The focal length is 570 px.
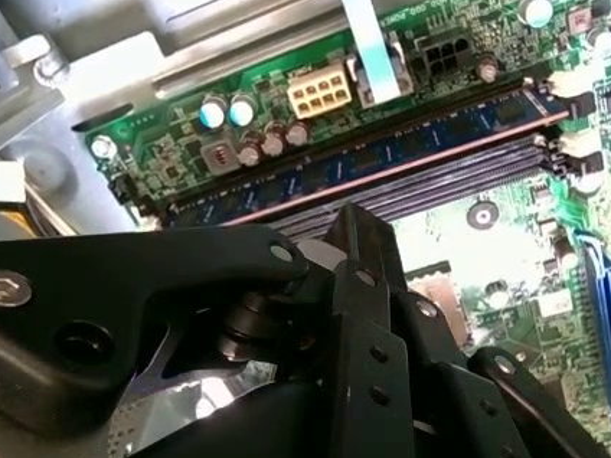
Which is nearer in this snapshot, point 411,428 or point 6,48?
point 411,428

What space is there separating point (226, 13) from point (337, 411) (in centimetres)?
15.7

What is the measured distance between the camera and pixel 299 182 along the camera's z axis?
0.18 meters

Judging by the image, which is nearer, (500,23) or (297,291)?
(297,291)

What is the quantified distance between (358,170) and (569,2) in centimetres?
8.5

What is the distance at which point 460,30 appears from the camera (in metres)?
0.18

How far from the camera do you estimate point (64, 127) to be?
0.702 feet

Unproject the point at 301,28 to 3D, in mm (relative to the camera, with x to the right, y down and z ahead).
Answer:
(-1, -66, 192)

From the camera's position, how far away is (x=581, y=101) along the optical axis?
0.560 feet

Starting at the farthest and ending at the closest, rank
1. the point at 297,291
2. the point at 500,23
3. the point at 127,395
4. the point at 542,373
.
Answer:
the point at 542,373
the point at 500,23
the point at 297,291
the point at 127,395

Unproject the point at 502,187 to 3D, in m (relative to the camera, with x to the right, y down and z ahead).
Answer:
(0.072, -0.015, 0.206)

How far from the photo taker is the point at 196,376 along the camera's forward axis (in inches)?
4.03

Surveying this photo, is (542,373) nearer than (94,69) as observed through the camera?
No

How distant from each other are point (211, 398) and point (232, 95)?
0.392 ft

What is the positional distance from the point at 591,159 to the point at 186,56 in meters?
0.14

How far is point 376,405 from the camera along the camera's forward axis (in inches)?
3.06

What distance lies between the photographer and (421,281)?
22.5cm

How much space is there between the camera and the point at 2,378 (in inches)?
2.53

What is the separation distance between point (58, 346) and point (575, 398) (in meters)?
0.25

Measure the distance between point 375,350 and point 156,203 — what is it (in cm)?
14.2

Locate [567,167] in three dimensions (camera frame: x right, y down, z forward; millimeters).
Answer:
(87, -20, 185)

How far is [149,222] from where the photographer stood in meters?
0.20

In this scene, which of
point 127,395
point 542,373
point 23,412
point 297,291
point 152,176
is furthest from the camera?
point 542,373
